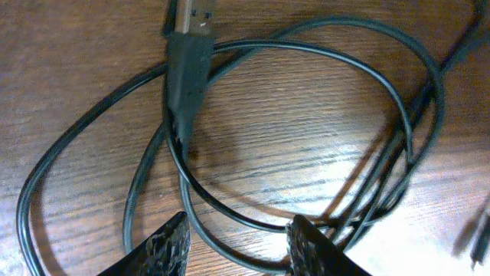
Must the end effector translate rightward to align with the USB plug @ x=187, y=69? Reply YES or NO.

NO

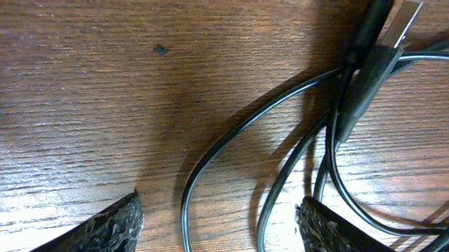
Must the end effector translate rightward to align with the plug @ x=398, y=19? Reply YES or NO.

YES

